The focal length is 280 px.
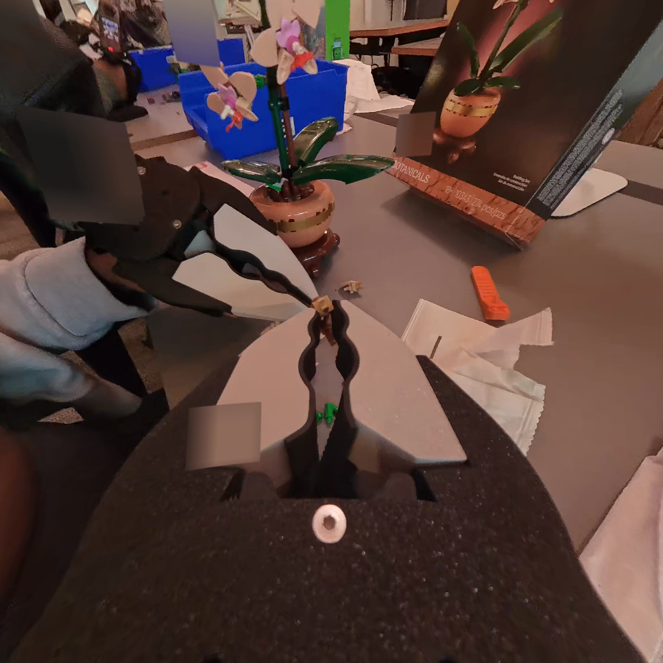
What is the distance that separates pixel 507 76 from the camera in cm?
24.9

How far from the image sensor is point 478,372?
169 millimetres

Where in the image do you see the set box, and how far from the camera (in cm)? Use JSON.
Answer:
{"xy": [520, 125], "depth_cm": 24.3}

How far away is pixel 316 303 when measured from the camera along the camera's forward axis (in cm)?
13.1

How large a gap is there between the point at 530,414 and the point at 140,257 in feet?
0.79

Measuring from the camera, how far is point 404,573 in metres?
0.04

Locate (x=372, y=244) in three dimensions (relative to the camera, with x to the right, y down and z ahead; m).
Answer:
(0.047, -0.100, 0.321)

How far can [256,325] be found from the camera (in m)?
0.25

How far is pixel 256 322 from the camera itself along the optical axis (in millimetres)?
253

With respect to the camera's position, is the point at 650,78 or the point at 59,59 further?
the point at 650,78

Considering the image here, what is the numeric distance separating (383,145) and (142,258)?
1.711ft

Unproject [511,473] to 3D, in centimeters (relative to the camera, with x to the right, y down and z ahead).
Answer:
(3.9, 3.1, 6.1)

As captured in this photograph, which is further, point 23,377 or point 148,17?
point 148,17

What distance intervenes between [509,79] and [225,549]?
0.37m

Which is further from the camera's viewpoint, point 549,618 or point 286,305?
point 286,305

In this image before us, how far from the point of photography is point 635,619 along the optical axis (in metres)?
0.12

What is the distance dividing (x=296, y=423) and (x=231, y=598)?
0.113 ft

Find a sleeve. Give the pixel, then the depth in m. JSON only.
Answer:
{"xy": [54, 294], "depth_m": 0.227}

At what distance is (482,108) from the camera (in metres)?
0.27
